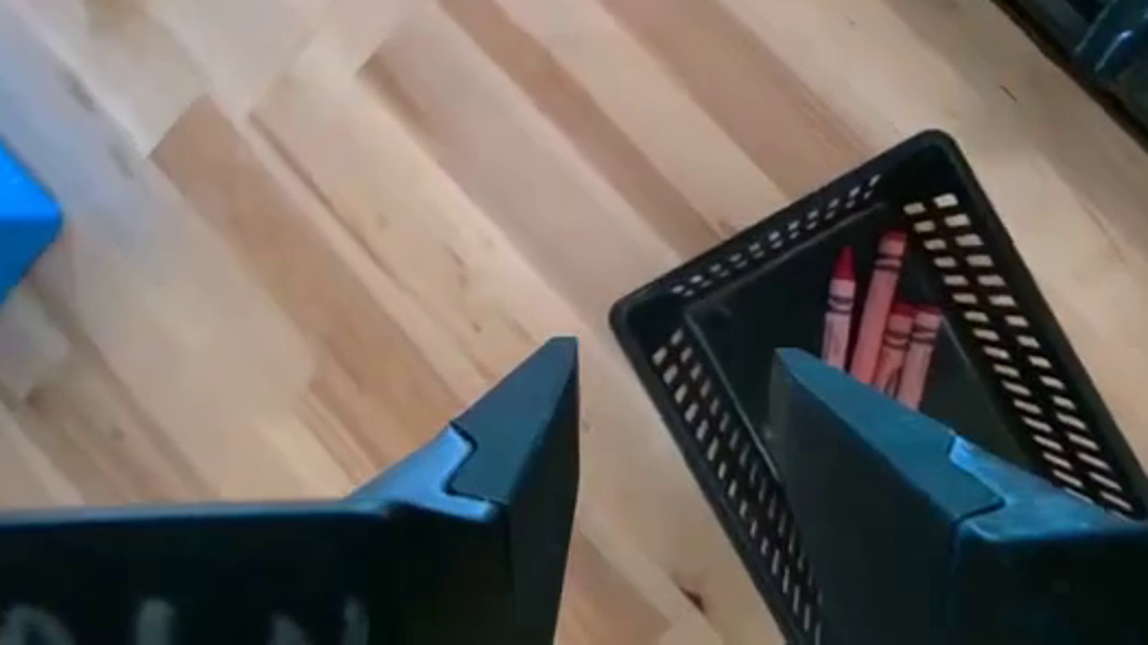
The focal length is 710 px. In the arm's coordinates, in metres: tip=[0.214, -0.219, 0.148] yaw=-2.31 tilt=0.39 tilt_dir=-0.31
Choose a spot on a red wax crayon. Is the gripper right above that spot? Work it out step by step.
Red wax crayon: at (928, 315)
Spot straight below the gripper: (725, 297)
Error right in the picture: about 0.071 m
Error up in the picture: about -0.006 m
Picture right, in the arm's axes = (cos(yaw), sin(yaw)) = (cos(-2.31), sin(-2.31)) = (-0.674, -0.739)
Picture up, in the arm's axes = (-sin(yaw), cos(yaw)) = (0.739, -0.674)
Move = error right * picture right + error up * picture up = 0.071 * (-0.674, -0.739) + (-0.006) * (0.739, -0.674) = (-0.052, -0.048) m
Target = tip + move = (0.214, -0.219) + (-0.052, -0.048) = (0.162, -0.267) m
Length of the move = sqrt((-0.052)^2 + (-0.048)^2) = 0.071 m
Lined up (within 0.02 m)? 0.071 >= 0.02, so no
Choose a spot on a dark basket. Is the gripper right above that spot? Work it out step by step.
Dark basket: at (705, 324)
Spot straight below the gripper: (725, 297)
Error right in the picture: about -0.008 m
Error up in the picture: about -0.011 m
Picture right, in the arm's axes = (cos(yaw), sin(yaw)) = (cos(-2.31), sin(-2.31)) = (-0.674, -0.739)
Picture up, in the arm's axes = (-sin(yaw), cos(yaw)) = (0.739, -0.674)
Move = error right * picture right + error up * picture up = -0.008 * (-0.674, -0.739) + (-0.011) * (0.739, -0.674) = (-0.003, 0.013) m
Target = tip + move = (0.214, -0.219) + (-0.003, 0.013) = (0.211, -0.206) m
Length of the move = sqrt((-0.003)^2 + 0.013^2) = 0.013 m
Lined up (within 0.02 m)? 0.013 < 0.02, so yes
